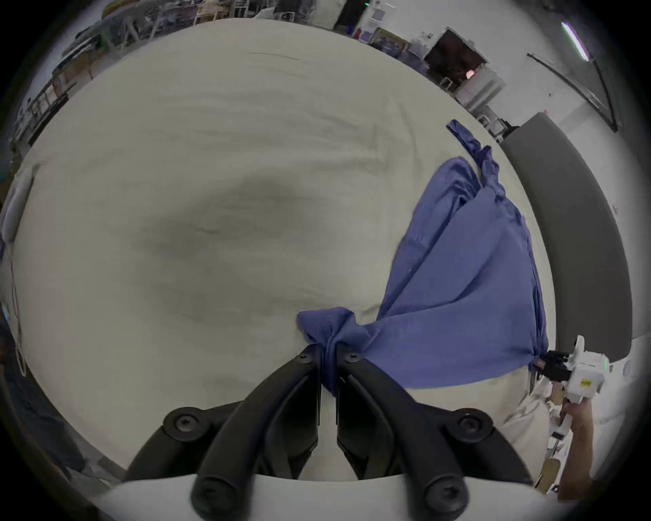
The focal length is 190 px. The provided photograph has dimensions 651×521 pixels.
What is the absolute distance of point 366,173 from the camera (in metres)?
0.161

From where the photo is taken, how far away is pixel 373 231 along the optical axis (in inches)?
5.68

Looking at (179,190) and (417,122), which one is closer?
(179,190)

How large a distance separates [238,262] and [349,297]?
73mm

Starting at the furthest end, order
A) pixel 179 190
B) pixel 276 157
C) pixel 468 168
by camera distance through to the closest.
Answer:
pixel 468 168 → pixel 276 157 → pixel 179 190

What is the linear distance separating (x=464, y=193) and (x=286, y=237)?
0.236m

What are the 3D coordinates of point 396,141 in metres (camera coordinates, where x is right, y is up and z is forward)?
(0.088, 0.150, 0.203)

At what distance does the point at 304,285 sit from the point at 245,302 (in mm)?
36

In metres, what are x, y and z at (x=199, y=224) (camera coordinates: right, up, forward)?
(-0.078, 0.022, 0.102)

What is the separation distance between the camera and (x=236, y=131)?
131 mm

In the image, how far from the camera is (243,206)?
0.115 m

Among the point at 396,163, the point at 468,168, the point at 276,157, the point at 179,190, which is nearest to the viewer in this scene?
the point at 179,190

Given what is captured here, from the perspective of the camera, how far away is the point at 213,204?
109 millimetres

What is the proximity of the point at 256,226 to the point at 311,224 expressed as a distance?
3.6 cm

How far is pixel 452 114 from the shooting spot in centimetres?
42.7

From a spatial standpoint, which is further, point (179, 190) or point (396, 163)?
point (396, 163)

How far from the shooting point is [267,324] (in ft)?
0.331

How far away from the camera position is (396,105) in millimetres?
255

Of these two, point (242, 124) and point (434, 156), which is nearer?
point (242, 124)

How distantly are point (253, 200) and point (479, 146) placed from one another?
0.521 meters

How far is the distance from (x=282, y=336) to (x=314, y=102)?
0.242 meters

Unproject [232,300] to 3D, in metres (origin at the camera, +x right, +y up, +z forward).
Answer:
(-0.052, -0.022, 0.098)

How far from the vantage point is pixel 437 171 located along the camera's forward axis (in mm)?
210
